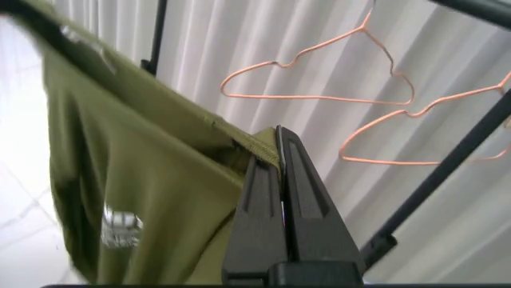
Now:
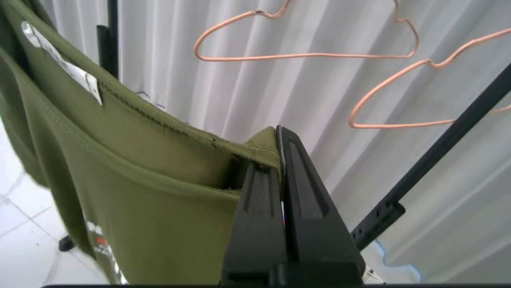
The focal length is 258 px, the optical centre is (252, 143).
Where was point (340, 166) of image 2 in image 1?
[348, 204]
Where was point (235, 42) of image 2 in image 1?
[255, 81]
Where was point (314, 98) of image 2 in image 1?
[325, 137]
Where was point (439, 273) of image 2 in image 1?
out of view
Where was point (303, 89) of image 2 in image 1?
[315, 127]
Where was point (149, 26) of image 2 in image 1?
[181, 62]
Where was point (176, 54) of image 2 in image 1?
[201, 87]
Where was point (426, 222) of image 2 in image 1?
[435, 270]
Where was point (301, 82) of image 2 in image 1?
[313, 121]
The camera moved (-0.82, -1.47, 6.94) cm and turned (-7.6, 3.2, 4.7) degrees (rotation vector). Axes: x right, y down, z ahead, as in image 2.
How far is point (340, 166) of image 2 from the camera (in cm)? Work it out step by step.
Match in image 1: (348, 204)
Lens distortion: small
With the camera's turn undone = (348, 204) rotated by (7.6, -3.2, -4.7) degrees = (333, 161)
Shift in x = 333 − 340 = -7 px, too small to triangulate
Depth ≈ 114.5 cm
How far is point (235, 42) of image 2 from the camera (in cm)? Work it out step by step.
Match in image 1: (255, 81)
Lens distortion: small
With the camera's turn undone = (255, 81) rotated by (7.6, -3.2, -4.7) degrees = (234, 44)
Shift in y = 44 − 42 = 2 px, too small to triangulate
Depth ≈ 115.3 cm
